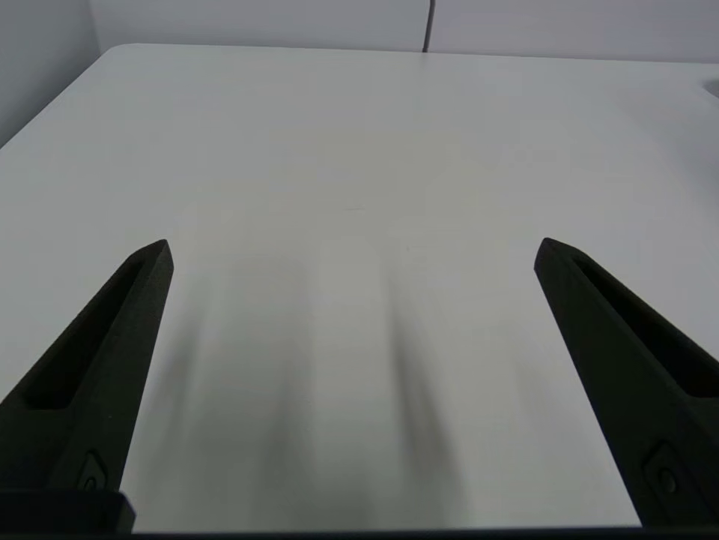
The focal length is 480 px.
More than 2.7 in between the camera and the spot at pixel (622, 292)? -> yes
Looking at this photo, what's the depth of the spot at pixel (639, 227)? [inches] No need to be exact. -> The camera is 13 in from the spot at pixel (639, 227).
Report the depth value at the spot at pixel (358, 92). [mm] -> Around 477 mm.
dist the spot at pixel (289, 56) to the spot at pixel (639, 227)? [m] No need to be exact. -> Roughly 0.40 m in a straight line.
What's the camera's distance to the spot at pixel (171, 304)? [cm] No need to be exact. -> It's roughly 25 cm from the lens.
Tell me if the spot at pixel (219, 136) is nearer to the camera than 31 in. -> yes
